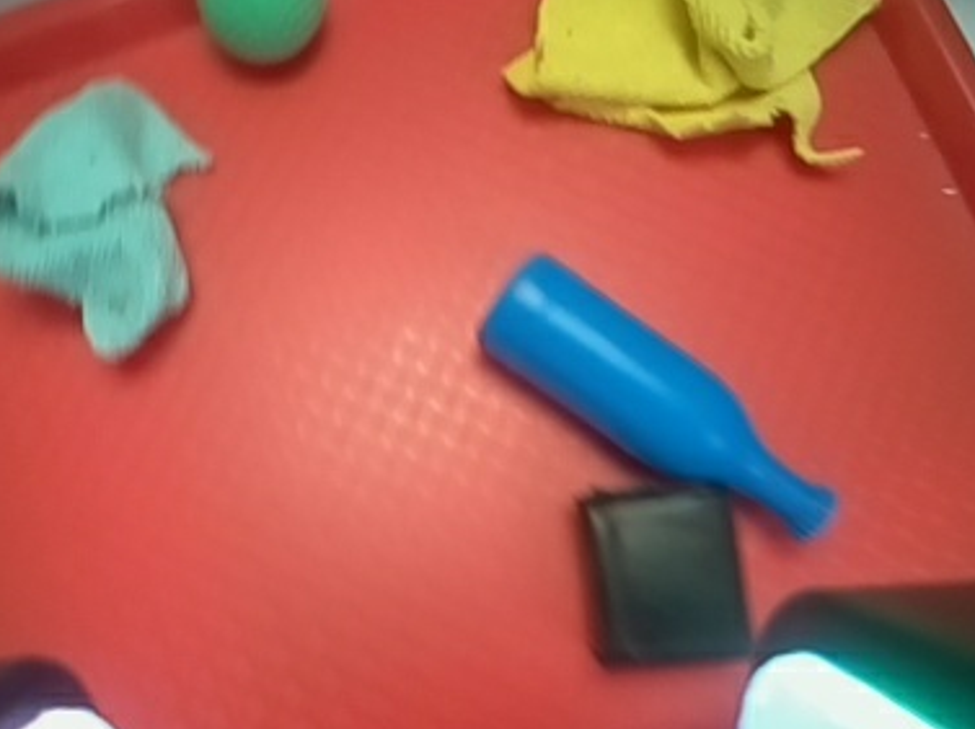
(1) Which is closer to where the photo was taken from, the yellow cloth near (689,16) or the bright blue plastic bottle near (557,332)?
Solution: Of the yellow cloth near (689,16) and the bright blue plastic bottle near (557,332), the one in front from the camera's view is the bright blue plastic bottle.
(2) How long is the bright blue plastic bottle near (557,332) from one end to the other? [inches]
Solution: At full length, the bright blue plastic bottle near (557,332) measures close to 4.4 inches.
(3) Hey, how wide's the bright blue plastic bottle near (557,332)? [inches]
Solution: In reality, the bright blue plastic bottle near (557,332) is 1.2 inches wide.
